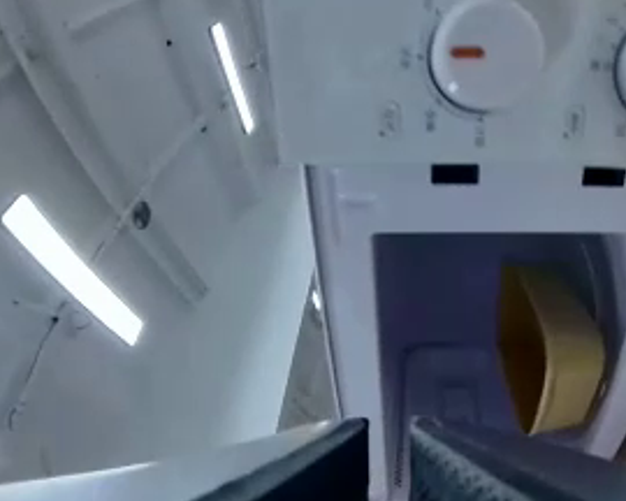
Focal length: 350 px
I need the depth offset of the spot at pixel 79,240 relative to the dials at 485,59, please. I need it in cm.

About 243.5 cm.

What's the camera depth reading for the spot at pixel 467,151, in cm?

Maybe 12.5 cm.

What's the straight distance from the dials at 485,59 over to the spot at pixel 121,460, in cm?

Roughly 349.6 cm in a straight line.

